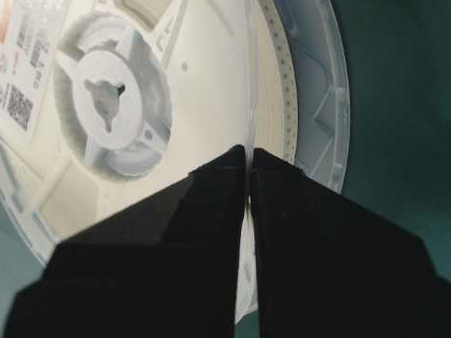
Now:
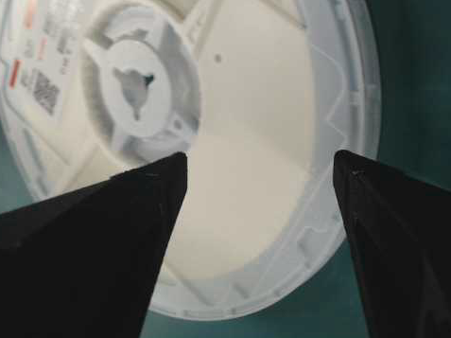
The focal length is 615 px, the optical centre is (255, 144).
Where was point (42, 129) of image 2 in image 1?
[16, 144]
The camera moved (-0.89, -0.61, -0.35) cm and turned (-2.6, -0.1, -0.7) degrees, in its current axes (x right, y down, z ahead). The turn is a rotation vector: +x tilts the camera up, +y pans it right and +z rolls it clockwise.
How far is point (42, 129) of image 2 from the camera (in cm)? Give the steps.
Same point in image 1: (16, 144)
Lens distortion: small
With the camera's turn undone = (16, 144) rotated by (2.6, 0.1, 0.7) degrees = (17, 113)
Shift in x = 17 - 42 = -25 px
Pixels from centre = 17 - 255 = -238 px
Depth = (focal length * move right - pixels from centre * move ahead) / shift = (615 * (-0.89) - (-238) * (-0.35)) / (-25) = (-547.35 - 83.3) / (-25) = -630.65 / (-25) = 25.2 cm
